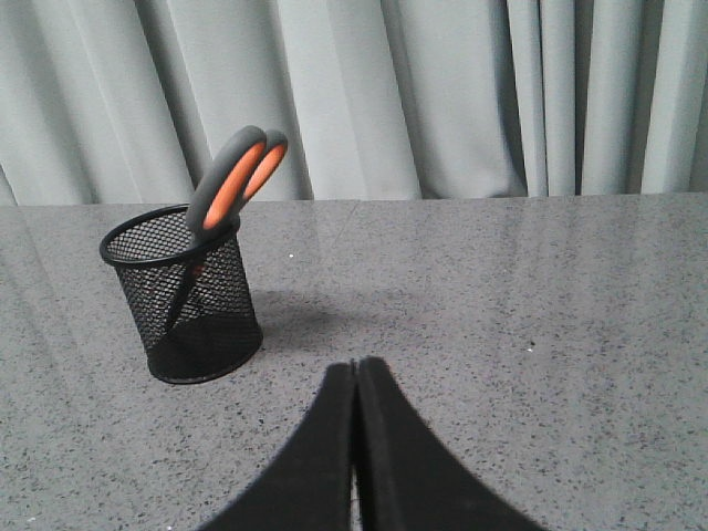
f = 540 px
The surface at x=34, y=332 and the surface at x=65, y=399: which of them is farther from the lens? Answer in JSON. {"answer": "surface at x=34, y=332"}
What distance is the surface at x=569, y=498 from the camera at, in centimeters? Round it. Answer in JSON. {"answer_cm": 26}
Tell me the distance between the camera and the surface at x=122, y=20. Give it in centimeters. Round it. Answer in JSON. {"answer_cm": 60}
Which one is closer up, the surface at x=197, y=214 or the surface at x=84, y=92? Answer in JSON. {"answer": "surface at x=197, y=214"}
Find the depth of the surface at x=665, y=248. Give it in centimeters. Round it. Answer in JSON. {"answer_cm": 44}
